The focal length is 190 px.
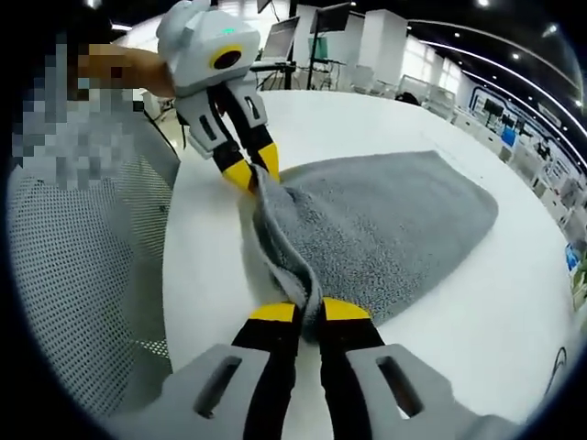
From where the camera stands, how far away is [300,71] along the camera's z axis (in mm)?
1836

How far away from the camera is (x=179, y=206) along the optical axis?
184mm

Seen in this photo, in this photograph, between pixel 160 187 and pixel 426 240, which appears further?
pixel 160 187

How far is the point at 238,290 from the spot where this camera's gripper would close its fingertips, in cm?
6.0

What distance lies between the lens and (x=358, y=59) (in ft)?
11.780

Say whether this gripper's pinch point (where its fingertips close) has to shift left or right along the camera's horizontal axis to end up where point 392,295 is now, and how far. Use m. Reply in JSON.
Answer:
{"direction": "right", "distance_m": 0.054}

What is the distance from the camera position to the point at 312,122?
38.0 centimetres

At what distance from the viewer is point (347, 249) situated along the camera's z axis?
14.9 centimetres

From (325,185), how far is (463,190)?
239 millimetres

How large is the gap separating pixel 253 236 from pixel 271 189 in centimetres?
4.7

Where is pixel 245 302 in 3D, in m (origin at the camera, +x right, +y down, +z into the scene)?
(-0.042, 0.064, 0.124)

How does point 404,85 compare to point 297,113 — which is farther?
point 404,85

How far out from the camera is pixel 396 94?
7.282 ft

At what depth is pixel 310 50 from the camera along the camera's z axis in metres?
1.474

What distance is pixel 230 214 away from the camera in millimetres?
182

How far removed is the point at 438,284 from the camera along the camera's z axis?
0.136m

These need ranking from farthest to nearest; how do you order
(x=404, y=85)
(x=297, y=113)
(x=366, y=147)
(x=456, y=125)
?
1. (x=404, y=85)
2. (x=456, y=125)
3. (x=297, y=113)
4. (x=366, y=147)

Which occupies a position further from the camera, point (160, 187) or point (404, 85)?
point (404, 85)

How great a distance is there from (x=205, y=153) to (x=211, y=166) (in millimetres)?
95

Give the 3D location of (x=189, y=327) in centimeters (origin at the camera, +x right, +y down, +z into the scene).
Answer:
(-8.2, 8.2, 10.3)

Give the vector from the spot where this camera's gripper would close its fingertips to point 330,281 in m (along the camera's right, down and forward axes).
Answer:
(0.008, -0.007, 0.003)

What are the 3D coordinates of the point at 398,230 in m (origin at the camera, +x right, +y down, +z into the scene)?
(0.090, 0.016, 0.168)

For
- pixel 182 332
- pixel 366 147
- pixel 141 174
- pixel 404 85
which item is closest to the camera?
pixel 182 332

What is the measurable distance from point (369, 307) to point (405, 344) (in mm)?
45

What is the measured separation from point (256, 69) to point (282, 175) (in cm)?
71.4

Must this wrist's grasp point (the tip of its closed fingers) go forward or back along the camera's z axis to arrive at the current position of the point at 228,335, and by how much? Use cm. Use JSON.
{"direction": "back", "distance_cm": 2.2}

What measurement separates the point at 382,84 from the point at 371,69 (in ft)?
1.466
